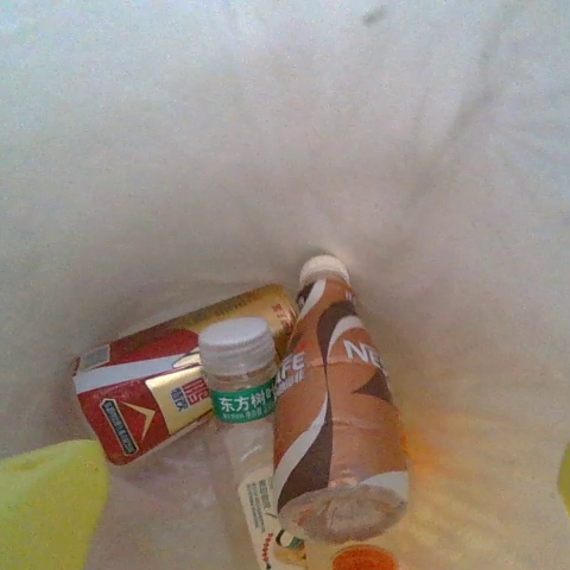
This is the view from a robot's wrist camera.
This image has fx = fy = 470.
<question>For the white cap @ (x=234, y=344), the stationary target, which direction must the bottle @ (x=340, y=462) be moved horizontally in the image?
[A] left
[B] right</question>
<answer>A</answer>
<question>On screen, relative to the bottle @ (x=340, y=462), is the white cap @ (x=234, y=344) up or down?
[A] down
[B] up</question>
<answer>B</answer>
